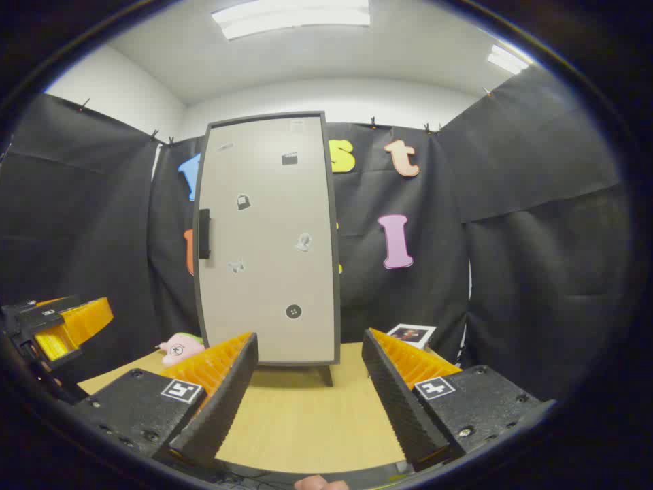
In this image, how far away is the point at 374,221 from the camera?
1.162 meters

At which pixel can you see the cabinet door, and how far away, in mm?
[269,238], 536 mm

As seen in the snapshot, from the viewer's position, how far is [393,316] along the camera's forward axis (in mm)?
1100

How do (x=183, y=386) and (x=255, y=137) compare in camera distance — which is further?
(x=255, y=137)

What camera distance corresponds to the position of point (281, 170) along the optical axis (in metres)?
0.555

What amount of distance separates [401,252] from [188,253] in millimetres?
1191

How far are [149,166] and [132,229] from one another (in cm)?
52.1

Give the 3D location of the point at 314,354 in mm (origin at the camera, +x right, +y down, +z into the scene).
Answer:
(-25, 329, 511)

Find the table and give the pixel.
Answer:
[303,422]

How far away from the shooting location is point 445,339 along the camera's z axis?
1.072 meters

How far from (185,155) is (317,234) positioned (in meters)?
1.289

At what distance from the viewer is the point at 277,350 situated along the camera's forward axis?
509 millimetres

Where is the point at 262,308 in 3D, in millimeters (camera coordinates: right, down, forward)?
(-160, 185, 518)

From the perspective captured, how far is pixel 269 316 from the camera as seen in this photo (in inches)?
20.36

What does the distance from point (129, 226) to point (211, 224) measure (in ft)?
2.893

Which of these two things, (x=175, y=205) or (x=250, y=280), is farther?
(x=175, y=205)

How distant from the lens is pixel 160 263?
1.019 m

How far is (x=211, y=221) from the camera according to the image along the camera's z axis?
53.4 centimetres

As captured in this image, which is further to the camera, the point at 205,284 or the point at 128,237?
the point at 128,237
